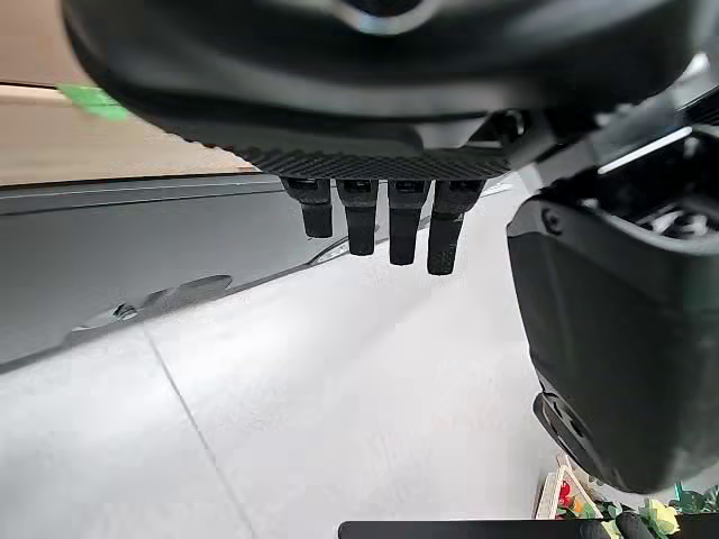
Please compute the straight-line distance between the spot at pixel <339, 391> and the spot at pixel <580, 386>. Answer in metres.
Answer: It's about 0.626 metres.
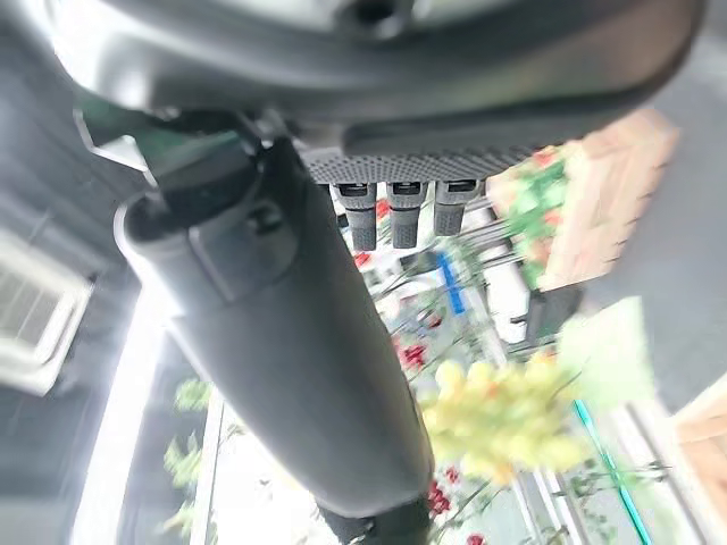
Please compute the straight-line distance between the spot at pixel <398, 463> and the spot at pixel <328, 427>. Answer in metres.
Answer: It's about 0.024 metres.
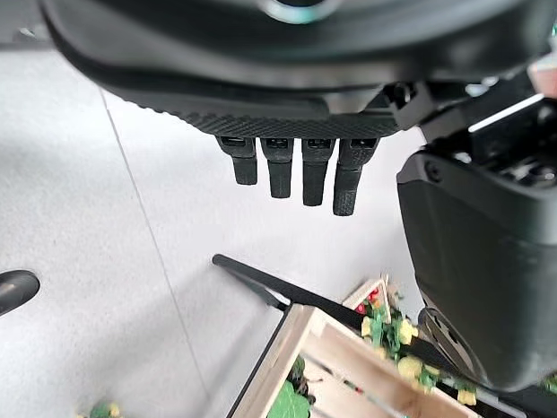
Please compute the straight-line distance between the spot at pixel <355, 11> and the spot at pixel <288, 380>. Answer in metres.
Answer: It's about 0.475 metres.
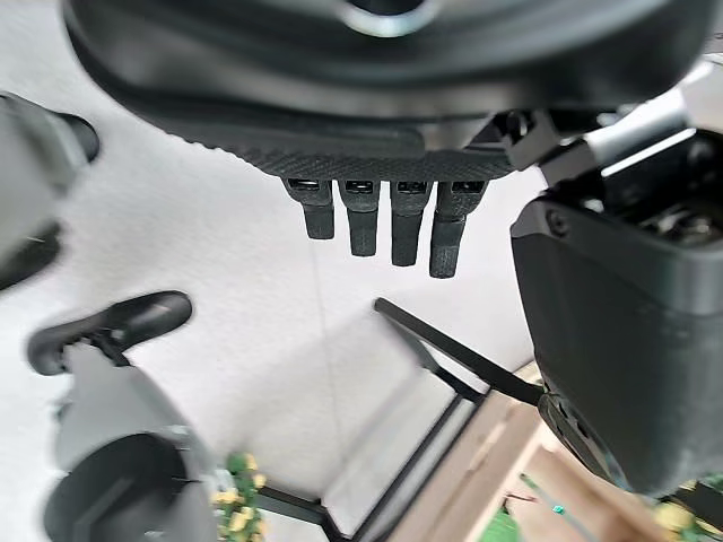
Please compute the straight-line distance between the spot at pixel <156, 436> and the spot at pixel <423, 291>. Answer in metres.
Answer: It's about 0.618 metres.
